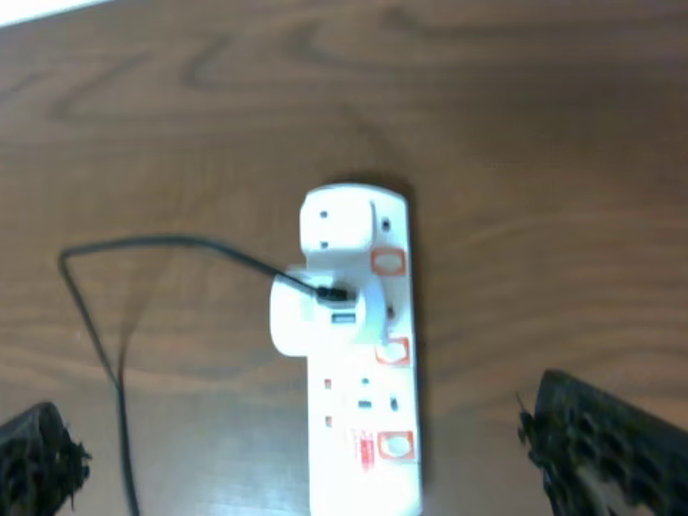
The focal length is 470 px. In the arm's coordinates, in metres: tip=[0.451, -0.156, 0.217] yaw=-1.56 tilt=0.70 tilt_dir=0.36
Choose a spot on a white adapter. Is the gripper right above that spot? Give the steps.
White adapter: at (351, 336)
Going straight down, the gripper lands at: (374, 381)
Gap right in the image ≈ -0.009 m
Gap up in the image ≈ 0.026 m
Image right, in the arm's axes = (cos(yaw), sin(yaw)) = (cos(-1.56), sin(-1.56)) = (0.011, -1.000)
Image up, in the arm's axes = (-sin(yaw), cos(yaw)) = (1.000, 0.011)
Move = gap right × image right + gap up × image up = -0.009 × (0.011, -1.000) + 0.026 × (1.000, 0.011) = (0.026, 0.009) m
New position = tip + move = (0.451, -0.156) + (0.026, 0.009) = (0.477, -0.147) m
Distance to move = √(0.026² + 0.009²) = 0.028 m
Lined up (within 0.02 m)? 0.028 ≥ 0.02, so no
